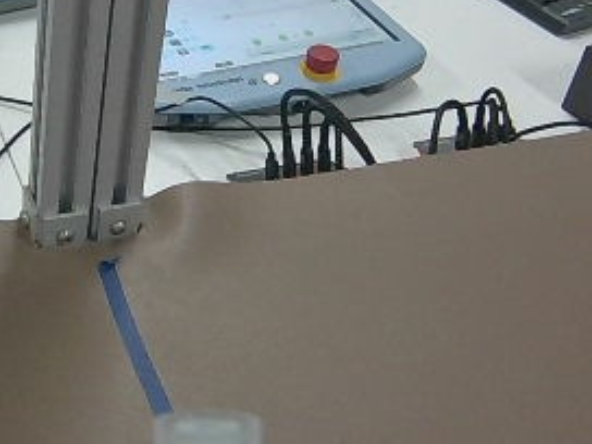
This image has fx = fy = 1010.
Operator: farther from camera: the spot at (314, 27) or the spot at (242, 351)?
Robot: spot at (314, 27)
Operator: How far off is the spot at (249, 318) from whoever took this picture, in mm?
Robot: 569
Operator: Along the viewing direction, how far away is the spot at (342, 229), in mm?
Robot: 642
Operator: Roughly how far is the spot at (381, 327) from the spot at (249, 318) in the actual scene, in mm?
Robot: 75
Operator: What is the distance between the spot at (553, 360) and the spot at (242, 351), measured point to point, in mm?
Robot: 174
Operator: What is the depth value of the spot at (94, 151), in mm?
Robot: 541
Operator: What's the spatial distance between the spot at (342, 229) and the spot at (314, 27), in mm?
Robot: 384
